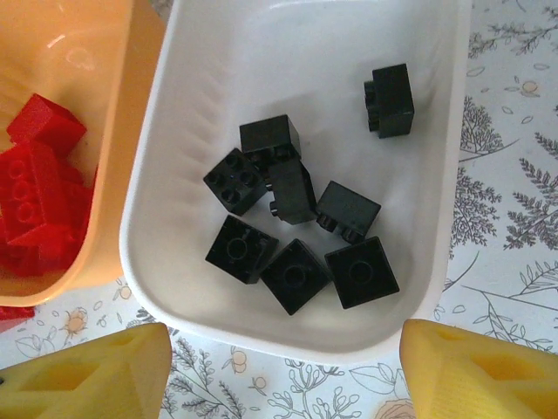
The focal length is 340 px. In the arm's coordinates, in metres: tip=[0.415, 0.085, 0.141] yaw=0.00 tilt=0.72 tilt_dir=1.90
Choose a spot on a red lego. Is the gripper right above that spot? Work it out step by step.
Red lego: at (45, 122)
Going straight down, the gripper lands at: (334, 314)
Offset right in the picture: about -0.207 m
Offset up in the picture: about 0.139 m
Picture right, in the arm's axes = (cos(yaw), sin(yaw)) = (cos(0.00), sin(0.00)) = (1.000, 0.000)
Picture up, in the arm's axes = (-sin(yaw), cos(yaw)) = (0.000, 1.000)
Move = offset right * picture right + offset up * picture up = -0.207 * (1.000, 0.000) + 0.139 * (0.000, 1.000) = (-0.207, 0.139) m
New position = tip + move = (0.415, 0.085) + (-0.207, 0.139) = (0.208, 0.224) m
Distance to move = sqrt((-0.207)^2 + 0.139^2) = 0.249 m
Lined up (within 0.02 m)? 0.249 >= 0.02, so no
